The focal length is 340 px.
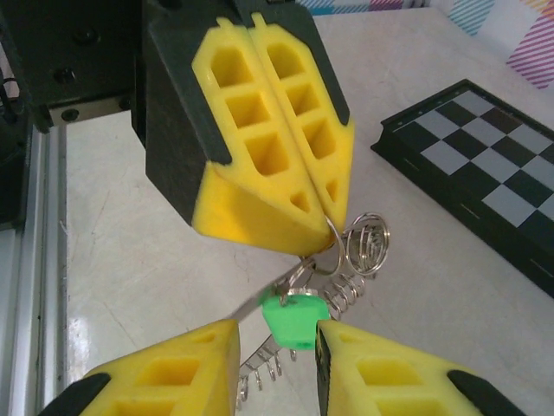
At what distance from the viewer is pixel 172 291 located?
300 millimetres

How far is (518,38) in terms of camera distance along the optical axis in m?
0.575

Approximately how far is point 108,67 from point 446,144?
38.0cm

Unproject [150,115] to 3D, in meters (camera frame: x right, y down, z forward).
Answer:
(-0.035, -0.027, 0.096)

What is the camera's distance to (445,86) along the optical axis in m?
0.534

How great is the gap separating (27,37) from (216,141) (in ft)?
0.177

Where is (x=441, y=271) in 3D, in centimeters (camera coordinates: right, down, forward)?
(16.6, 6.2, 33.5)

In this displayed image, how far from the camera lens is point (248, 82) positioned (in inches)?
3.51

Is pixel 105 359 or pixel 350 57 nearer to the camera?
pixel 105 359

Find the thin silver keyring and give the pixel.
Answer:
(363, 247)

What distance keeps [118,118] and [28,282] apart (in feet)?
0.734

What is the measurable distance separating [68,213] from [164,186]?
0.284m

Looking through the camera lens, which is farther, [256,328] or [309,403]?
[256,328]

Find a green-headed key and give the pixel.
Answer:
(294,319)

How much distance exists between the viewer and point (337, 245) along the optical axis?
0.098 meters

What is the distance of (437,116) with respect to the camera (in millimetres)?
417

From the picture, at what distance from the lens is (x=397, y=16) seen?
2.195ft

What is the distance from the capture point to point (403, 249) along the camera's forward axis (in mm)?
347

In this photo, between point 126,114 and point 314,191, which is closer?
point 314,191
